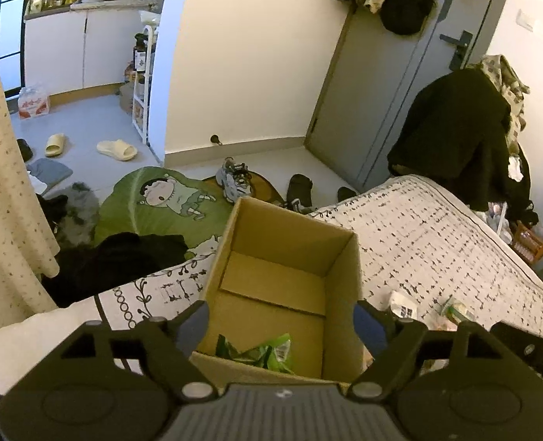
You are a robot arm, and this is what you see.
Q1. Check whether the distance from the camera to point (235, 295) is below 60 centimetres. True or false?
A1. True.

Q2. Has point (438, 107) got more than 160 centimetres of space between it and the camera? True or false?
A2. False.

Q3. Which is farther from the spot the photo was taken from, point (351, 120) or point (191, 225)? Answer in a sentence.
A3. That's point (351, 120).

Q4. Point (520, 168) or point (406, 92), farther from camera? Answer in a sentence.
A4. The more distant is point (406, 92).

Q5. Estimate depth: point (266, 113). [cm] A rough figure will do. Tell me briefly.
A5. 149 centimetres.

